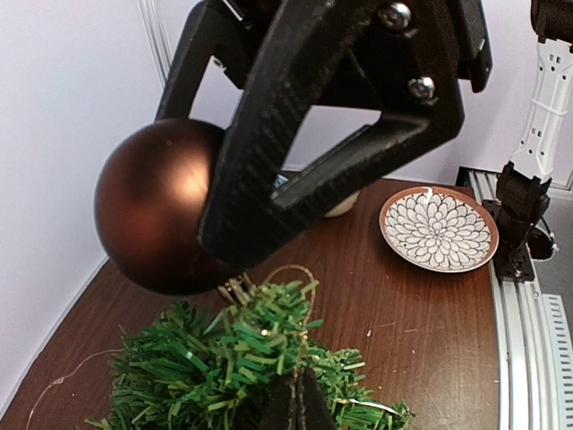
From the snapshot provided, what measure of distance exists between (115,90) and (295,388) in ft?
2.256

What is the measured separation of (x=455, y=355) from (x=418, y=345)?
52 mm

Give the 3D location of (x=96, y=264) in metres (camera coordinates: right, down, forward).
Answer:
(-0.424, 0.086, 0.544)

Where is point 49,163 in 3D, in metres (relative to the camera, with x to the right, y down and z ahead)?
(-0.447, -0.111, 0.416)

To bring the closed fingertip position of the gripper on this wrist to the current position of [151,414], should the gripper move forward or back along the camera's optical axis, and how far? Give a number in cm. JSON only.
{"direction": "forward", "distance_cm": 1.9}

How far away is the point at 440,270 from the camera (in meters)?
0.388

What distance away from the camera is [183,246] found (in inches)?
2.37

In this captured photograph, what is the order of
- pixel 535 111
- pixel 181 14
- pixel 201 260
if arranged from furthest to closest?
pixel 181 14
pixel 535 111
pixel 201 260

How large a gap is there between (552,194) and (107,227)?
30.74 inches

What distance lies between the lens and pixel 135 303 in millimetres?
451

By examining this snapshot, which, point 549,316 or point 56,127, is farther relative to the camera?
point 56,127

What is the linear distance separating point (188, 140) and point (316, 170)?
3.0 cm

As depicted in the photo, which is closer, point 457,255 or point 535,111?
point 535,111

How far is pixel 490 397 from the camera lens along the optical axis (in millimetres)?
270

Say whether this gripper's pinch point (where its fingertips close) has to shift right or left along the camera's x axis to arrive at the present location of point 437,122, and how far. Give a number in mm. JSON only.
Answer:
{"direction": "right", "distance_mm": 38}

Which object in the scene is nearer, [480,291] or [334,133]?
[480,291]

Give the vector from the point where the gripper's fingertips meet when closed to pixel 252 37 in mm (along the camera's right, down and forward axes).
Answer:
(-18, -126, 8)

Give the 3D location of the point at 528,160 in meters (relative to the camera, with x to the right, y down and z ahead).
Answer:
(0.330, -0.090, 0.328)

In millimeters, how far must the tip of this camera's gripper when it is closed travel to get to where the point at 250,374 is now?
16

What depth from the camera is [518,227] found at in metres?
0.387

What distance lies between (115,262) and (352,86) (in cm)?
9.4

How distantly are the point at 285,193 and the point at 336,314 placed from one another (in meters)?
0.365

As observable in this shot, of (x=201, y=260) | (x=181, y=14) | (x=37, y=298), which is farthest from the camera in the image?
(x=181, y=14)

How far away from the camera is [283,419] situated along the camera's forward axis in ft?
0.204

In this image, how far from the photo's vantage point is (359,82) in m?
0.095

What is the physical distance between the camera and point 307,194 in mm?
65

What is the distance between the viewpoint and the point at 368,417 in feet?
0.434
